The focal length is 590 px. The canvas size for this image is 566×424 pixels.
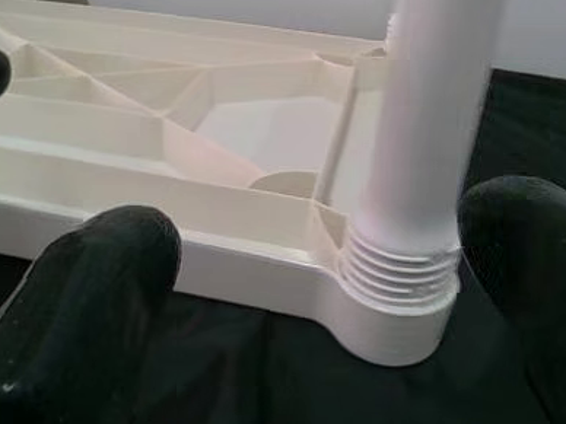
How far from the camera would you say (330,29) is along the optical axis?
0.554 meters

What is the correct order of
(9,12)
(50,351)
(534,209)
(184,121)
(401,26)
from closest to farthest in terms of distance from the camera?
(50,351) → (534,209) → (401,26) → (184,121) → (9,12)

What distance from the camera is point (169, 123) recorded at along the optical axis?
1.015 ft

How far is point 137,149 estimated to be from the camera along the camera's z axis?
0.986ft

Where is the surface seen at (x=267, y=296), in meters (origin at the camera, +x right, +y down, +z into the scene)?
(-0.006, 0.031, 0.221)

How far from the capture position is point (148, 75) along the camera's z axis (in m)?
0.383

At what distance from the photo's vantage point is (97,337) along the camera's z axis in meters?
0.066

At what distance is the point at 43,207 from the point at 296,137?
6.45 inches

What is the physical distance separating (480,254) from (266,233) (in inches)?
5.16

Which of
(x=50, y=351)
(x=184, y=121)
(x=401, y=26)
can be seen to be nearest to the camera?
(x=50, y=351)

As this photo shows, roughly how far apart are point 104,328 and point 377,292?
138 mm

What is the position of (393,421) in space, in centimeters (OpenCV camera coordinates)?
(3.4, 6.5, 18.8)

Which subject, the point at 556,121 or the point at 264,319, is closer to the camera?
the point at 264,319

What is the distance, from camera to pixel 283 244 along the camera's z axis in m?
0.222

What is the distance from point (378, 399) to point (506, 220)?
0.397 feet

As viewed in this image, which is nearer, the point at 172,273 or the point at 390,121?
the point at 172,273

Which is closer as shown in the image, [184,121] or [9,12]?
[184,121]

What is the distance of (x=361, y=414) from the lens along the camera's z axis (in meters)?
0.190

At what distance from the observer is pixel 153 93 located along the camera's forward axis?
37.1 centimetres

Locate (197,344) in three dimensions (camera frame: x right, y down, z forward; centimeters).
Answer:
(-3.0, 4.5, 20.6)

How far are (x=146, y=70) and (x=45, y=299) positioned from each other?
34.2 cm

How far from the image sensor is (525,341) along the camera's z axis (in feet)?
0.281

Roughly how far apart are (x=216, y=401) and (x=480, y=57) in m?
0.130
